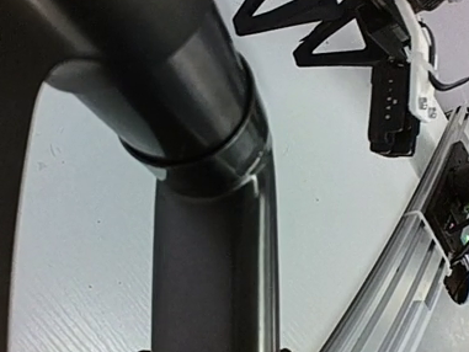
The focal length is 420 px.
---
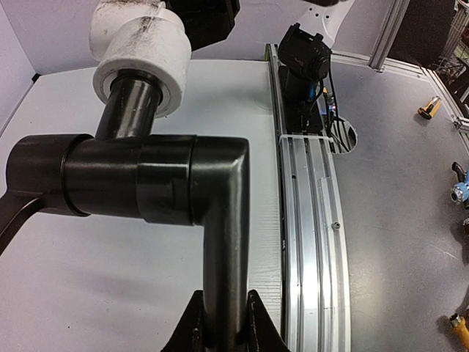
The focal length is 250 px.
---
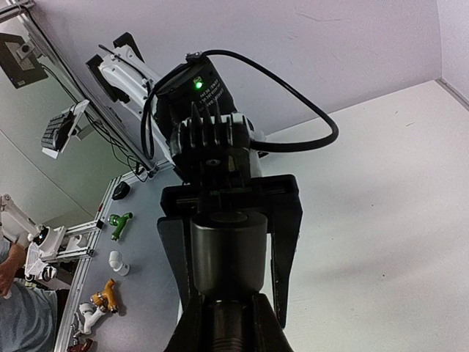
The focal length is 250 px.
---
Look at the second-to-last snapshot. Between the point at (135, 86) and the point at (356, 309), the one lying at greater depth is the point at (356, 309).
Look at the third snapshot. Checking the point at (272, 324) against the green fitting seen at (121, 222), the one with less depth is the point at (272, 324).
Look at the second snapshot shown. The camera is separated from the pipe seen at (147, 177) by 6.3 centimetres.
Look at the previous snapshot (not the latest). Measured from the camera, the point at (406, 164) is 41.3 centimetres away.
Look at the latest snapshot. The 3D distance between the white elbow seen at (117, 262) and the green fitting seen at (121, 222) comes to 18.3 centimetres.
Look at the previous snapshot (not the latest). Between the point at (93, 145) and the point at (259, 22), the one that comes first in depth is the point at (93, 145).
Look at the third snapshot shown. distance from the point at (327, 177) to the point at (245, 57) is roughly 36.8 centimetres
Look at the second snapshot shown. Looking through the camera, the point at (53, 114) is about 50.3 centimetres away.
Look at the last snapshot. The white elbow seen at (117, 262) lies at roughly 59.9 centimetres from the camera.
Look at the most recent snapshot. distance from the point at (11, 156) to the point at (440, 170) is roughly 232.3 centimetres
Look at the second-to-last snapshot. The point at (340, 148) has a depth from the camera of 43.4 centimetres.
